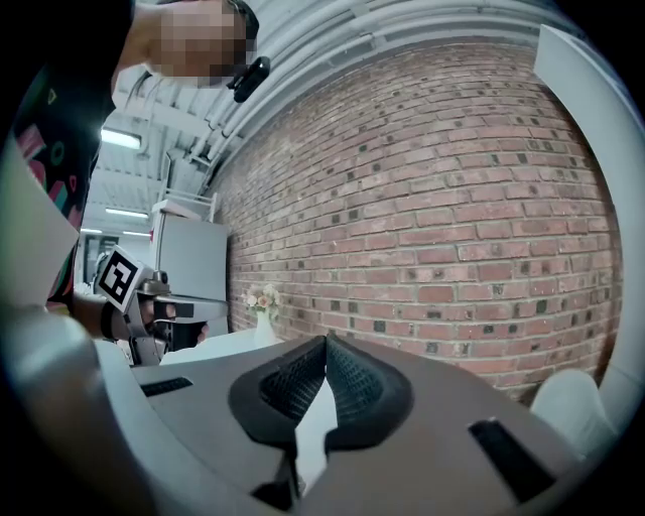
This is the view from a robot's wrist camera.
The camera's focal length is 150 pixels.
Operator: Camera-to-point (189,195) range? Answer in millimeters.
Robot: 1324 mm
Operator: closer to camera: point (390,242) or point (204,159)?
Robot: point (390,242)
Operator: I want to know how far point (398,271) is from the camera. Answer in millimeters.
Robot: 483 mm
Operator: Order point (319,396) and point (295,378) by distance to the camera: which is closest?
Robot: point (295,378)
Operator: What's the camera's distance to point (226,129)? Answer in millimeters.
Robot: 1127 mm
